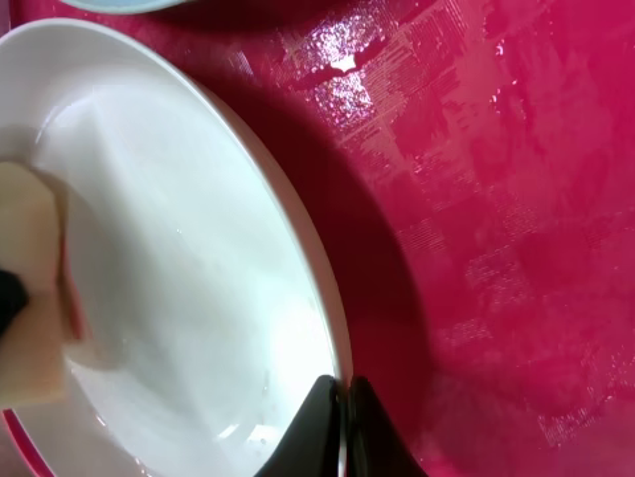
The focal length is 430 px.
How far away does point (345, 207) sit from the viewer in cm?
10.5

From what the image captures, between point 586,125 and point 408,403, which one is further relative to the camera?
point 408,403

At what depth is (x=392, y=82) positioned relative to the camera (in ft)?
0.30

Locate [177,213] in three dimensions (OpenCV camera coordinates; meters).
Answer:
(-0.042, -0.007, 0.132)

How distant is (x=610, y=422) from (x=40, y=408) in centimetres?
20.8

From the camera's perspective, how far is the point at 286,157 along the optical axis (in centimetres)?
11.1

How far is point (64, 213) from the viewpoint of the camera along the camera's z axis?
0.545 feet

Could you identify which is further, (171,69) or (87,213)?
(87,213)

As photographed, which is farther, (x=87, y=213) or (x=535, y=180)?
(x=87, y=213)

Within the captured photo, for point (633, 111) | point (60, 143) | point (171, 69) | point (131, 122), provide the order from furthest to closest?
1. point (60, 143)
2. point (131, 122)
3. point (171, 69)
4. point (633, 111)

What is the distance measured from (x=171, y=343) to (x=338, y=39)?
0.11 metres

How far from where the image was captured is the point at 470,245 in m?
0.09

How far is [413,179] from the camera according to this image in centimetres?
9.4

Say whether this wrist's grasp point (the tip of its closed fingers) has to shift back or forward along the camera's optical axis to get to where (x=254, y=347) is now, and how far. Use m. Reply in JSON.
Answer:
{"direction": "forward", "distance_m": 0.033}

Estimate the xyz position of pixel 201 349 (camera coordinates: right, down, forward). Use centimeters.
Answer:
(-3.7, 3.6, 14.2)

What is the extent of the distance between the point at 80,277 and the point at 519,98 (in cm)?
16.6

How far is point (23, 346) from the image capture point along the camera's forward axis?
0.537 feet

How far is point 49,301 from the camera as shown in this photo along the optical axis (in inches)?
6.75

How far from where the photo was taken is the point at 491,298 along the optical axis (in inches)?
3.59

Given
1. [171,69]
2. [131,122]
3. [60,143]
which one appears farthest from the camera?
[60,143]

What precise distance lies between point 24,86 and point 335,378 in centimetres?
14.1

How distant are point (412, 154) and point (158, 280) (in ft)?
0.31

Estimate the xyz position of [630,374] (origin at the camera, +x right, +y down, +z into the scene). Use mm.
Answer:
(61, 27, 80)

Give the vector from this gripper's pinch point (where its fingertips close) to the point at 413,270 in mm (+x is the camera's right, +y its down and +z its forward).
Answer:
(17, -27, 5)

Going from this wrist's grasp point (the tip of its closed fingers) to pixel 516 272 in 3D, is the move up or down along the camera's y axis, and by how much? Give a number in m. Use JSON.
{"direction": "up", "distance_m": 0.027}

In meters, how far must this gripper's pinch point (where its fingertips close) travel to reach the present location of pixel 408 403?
0.02

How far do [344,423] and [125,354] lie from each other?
115 millimetres
